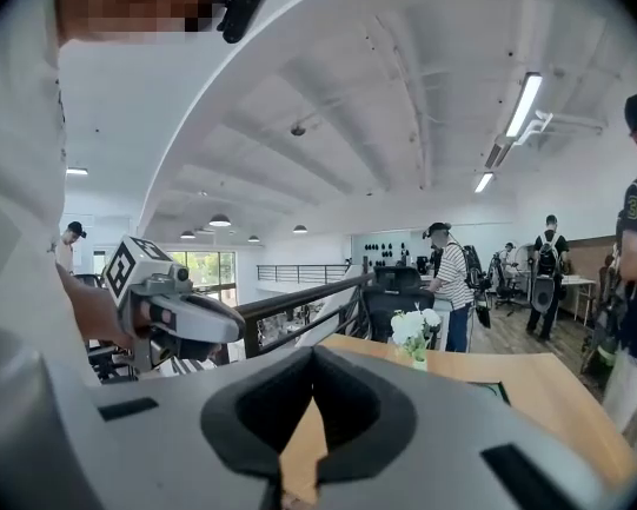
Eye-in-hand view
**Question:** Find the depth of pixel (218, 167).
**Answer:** roughly 3.65 m

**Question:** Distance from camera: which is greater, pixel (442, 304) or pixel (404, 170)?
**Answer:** pixel (404, 170)

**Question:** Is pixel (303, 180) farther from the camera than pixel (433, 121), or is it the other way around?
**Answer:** pixel (303, 180)

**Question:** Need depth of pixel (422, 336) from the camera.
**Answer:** roughly 0.47 m

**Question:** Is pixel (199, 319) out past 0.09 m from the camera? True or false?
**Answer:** true

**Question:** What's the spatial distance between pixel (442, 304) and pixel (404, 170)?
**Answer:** roughly 4.19 m

